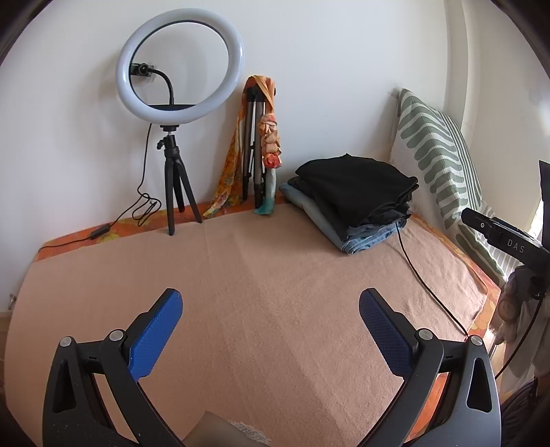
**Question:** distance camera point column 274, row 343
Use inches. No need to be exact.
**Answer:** About 9 inches from the camera.

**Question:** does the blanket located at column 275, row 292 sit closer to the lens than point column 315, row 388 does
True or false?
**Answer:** false

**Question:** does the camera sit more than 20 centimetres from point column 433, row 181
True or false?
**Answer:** true

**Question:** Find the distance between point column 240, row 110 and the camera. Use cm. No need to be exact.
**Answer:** I'd say 40 centimetres.

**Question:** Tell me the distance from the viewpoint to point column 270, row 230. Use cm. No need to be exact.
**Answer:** I'd say 43 centimetres.

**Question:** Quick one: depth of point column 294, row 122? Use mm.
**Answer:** 494 millimetres or so.

